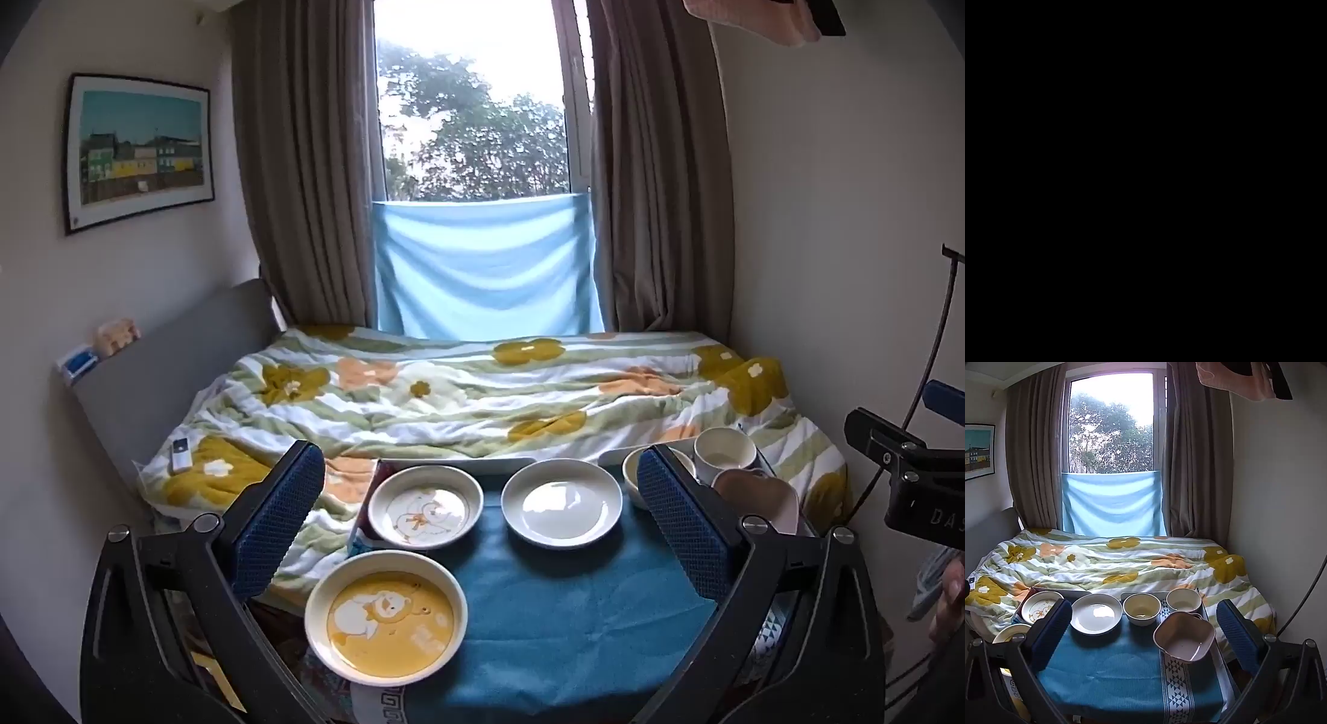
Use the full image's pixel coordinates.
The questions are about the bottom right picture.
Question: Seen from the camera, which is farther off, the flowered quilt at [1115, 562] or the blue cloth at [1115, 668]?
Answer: the flowered quilt

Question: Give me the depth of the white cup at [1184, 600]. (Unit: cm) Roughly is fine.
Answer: 55 cm

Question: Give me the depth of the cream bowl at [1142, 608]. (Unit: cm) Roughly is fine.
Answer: 53 cm

